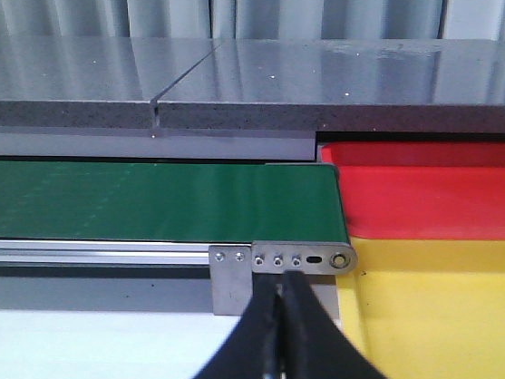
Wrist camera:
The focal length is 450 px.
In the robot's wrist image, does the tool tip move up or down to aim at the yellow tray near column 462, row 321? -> Down.
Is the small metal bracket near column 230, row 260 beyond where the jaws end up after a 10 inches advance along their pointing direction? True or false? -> False.
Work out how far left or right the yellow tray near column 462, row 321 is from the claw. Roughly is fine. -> Right 6 inches.
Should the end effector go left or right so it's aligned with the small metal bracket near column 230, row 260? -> Left.
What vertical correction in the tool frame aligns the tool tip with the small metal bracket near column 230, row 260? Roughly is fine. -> Down 4 inches.
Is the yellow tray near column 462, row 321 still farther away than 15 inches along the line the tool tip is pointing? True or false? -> False.
